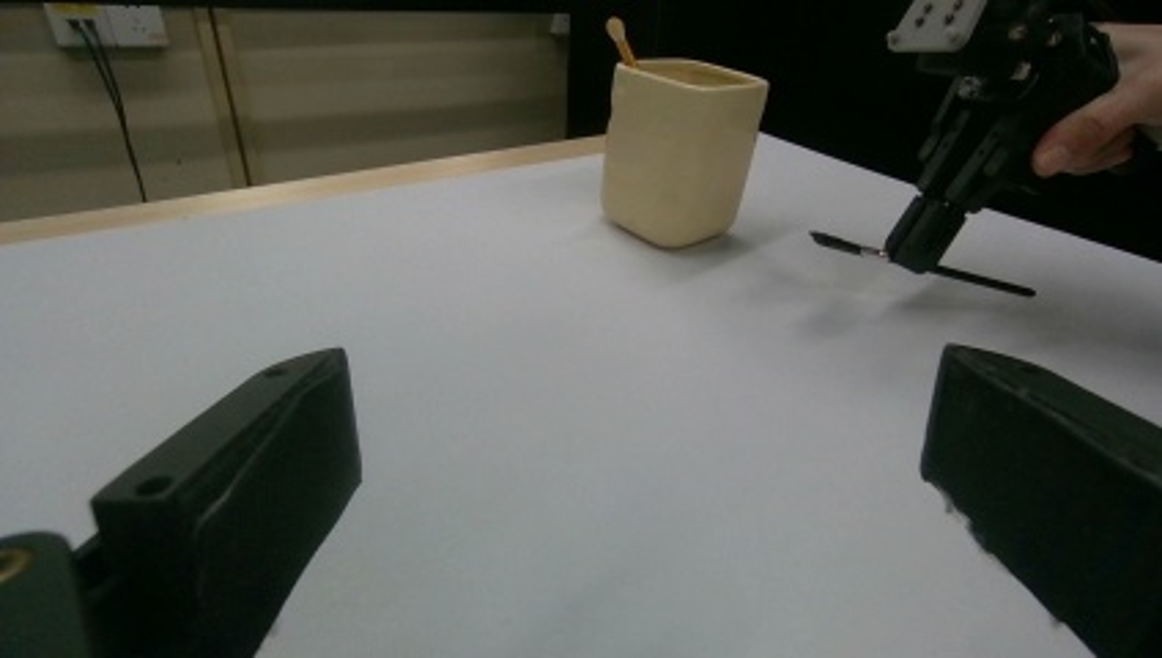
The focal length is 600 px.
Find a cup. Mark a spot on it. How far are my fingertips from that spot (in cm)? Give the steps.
Where the fingertips would meet: pixel (632, 368), depth ≈ 11.4 cm
Cup: pixel (689, 102), depth ≈ 35.5 cm
Forward = object depth - fingertip depth = 35.5 - 11.4 = 24.1 cm
Right of the fingertips ≈ 5.5 cm
Down from the fingertips ≈ -14.3 cm
Straight-line distance = √(forward² + right² + down²) = √(24.1² + 5.5² + (-14.3)²) = 28.6 cm
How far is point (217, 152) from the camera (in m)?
1.336
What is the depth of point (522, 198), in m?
0.469
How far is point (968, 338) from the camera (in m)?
0.354
